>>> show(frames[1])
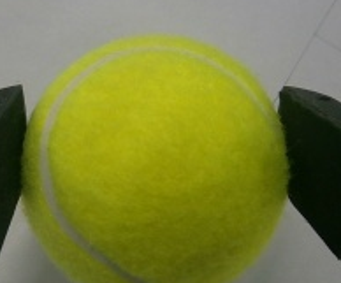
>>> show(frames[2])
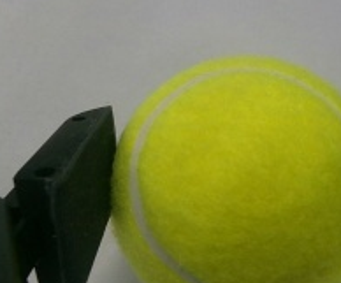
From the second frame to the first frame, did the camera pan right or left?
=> right
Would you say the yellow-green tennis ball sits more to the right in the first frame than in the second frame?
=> no
